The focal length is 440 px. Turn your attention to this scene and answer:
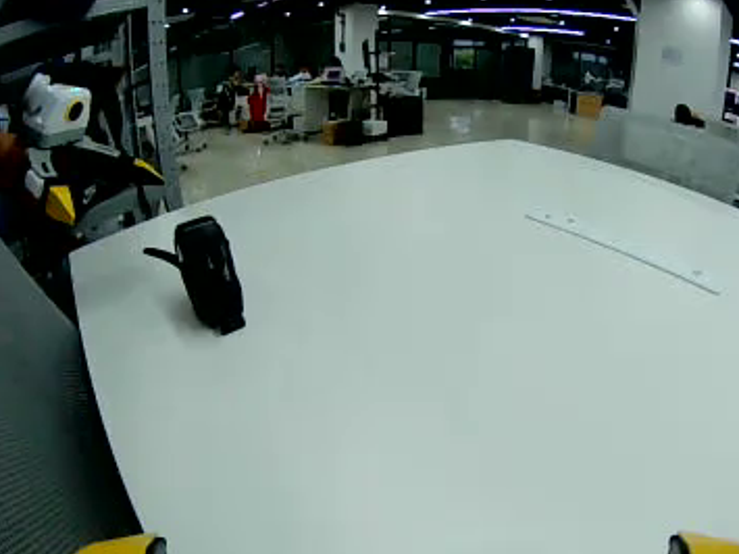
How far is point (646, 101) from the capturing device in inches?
171.76

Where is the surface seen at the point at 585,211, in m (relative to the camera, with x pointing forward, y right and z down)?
(0.653, 0.348, -0.116)

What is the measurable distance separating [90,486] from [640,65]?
6.02m

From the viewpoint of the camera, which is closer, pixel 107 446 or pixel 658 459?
pixel 658 459

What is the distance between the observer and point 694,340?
33.8cm

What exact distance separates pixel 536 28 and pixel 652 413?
6895 mm

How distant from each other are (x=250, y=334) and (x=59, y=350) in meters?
0.21

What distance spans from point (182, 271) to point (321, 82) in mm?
5042

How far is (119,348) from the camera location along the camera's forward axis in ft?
1.21

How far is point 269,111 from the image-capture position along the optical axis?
5.28 meters

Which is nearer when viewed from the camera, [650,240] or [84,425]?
[84,425]

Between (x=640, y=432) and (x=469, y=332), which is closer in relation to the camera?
(x=640, y=432)

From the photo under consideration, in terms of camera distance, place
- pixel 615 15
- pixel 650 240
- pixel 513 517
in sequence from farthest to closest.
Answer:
1. pixel 615 15
2. pixel 650 240
3. pixel 513 517

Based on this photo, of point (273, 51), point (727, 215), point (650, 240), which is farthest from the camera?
point (273, 51)

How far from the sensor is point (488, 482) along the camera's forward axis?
0.23m

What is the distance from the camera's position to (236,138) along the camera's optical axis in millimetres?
5333

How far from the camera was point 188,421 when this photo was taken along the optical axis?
0.931 ft

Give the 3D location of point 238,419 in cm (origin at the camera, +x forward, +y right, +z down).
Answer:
(28.5, -9.3, 9.6)

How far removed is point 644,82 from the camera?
4.30 metres

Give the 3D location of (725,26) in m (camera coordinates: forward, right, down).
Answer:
(3.334, 4.049, -3.270)

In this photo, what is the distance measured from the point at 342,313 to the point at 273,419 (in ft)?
0.45

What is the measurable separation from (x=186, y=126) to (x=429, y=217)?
594.3cm

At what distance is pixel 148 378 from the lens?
328 millimetres
